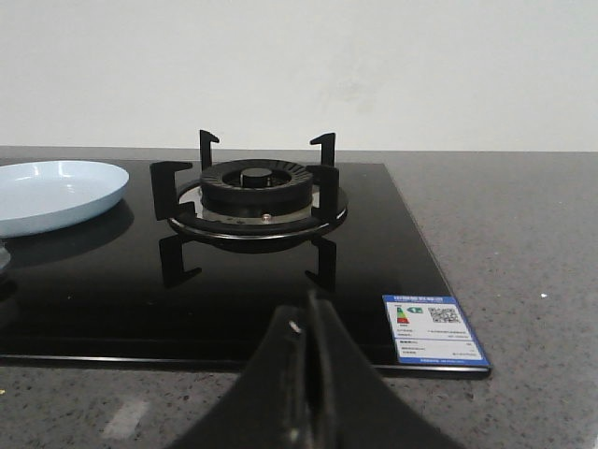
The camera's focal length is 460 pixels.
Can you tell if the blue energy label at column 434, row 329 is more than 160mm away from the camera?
yes

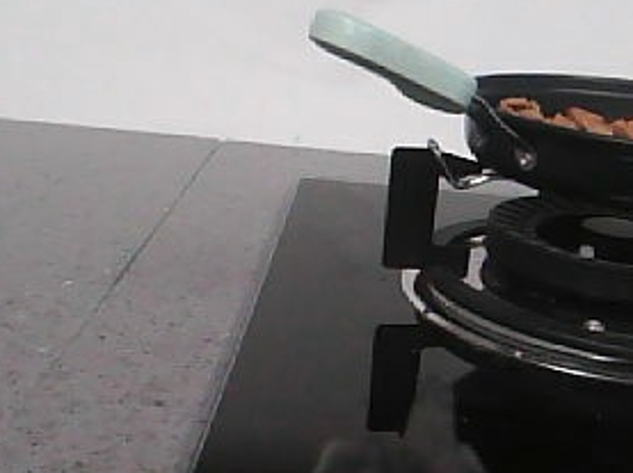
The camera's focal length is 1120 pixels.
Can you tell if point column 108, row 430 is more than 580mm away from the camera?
no

